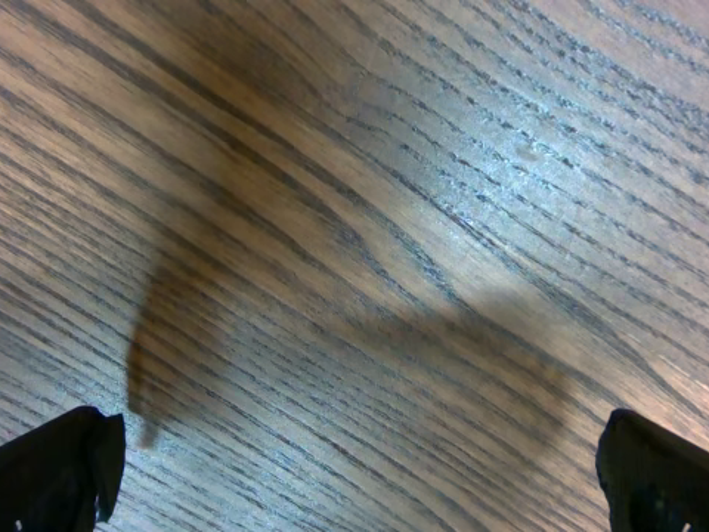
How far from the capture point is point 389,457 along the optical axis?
111 millimetres

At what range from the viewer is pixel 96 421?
88mm

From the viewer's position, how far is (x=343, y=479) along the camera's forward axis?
0.11m

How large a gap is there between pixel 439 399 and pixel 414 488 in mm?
24

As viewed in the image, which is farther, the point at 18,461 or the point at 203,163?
the point at 203,163

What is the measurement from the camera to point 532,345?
4.18 inches

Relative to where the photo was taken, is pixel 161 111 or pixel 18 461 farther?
pixel 161 111

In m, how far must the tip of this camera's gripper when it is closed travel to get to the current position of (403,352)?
0.02

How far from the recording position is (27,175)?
9.3 cm

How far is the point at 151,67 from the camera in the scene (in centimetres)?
9.0

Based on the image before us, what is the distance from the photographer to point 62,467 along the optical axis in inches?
3.05

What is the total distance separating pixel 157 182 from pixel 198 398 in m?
0.05

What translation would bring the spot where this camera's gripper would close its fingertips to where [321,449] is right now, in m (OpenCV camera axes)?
(-0.004, 0.008, 0.015)

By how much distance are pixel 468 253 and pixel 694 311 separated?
0.05 metres

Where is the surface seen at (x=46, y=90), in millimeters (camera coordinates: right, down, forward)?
(-59, -34, 90)

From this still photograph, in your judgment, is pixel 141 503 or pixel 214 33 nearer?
pixel 214 33

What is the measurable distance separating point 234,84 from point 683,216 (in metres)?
0.10

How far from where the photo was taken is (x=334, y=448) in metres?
0.11

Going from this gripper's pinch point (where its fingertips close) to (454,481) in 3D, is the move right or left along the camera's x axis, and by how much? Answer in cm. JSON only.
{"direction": "right", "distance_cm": 2.7}

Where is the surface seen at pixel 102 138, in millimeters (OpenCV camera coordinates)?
(-49, -25, 93)

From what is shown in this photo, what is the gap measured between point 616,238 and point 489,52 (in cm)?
4.7

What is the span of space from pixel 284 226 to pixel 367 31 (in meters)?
0.04

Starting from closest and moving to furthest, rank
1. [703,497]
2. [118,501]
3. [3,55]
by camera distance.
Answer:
1. [703,497]
2. [3,55]
3. [118,501]

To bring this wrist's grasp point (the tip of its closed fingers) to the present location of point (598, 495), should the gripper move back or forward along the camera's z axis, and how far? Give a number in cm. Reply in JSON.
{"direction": "forward", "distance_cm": 2.1}

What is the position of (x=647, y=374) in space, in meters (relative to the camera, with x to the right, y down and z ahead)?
(0.066, 0.025, 0.109)

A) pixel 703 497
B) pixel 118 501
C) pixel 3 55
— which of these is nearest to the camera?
pixel 703 497

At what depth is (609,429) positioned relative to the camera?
0.09m
